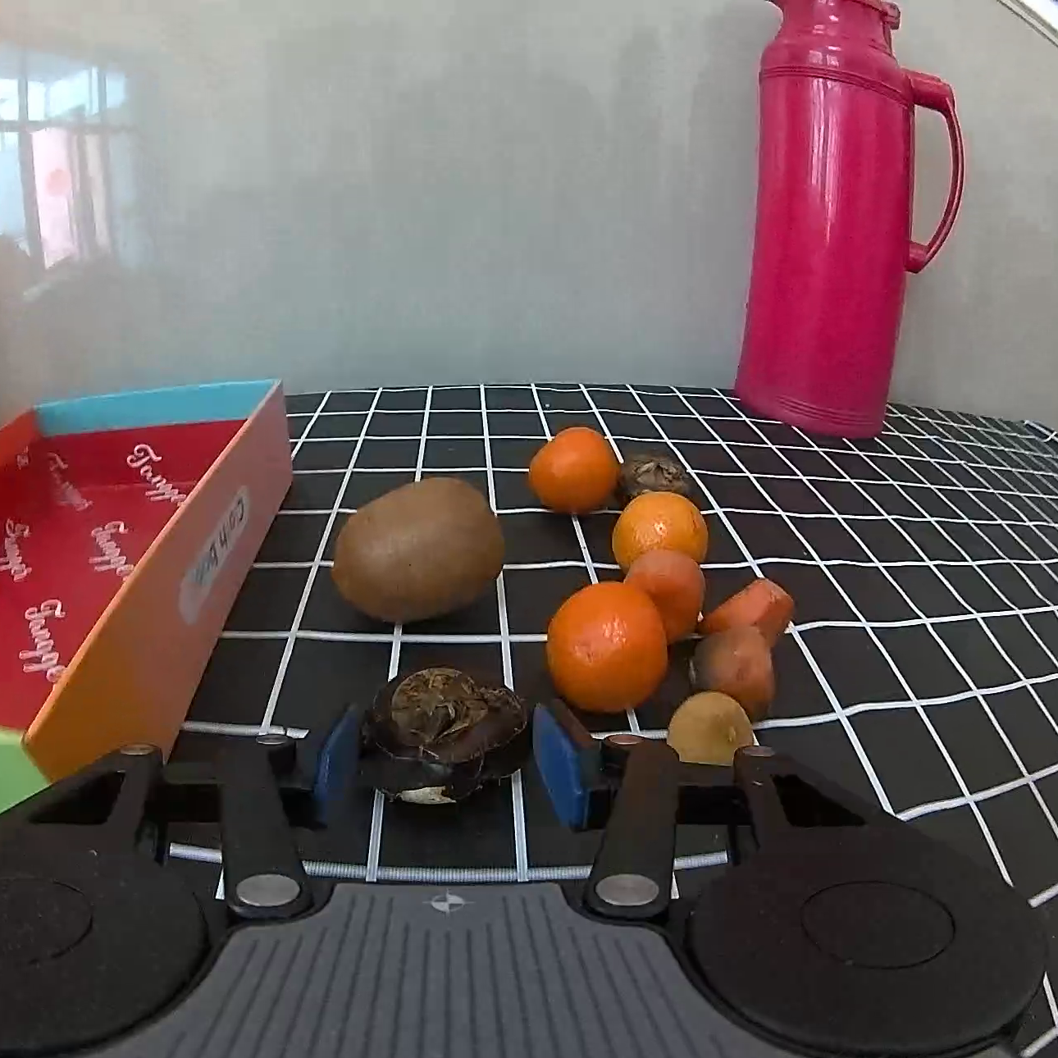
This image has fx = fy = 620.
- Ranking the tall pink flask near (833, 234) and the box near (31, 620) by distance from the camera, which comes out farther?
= tall pink flask
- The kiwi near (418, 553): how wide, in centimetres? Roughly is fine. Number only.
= 6
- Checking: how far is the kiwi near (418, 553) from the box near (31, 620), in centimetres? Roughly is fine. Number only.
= 18
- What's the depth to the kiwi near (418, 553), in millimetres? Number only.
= 211
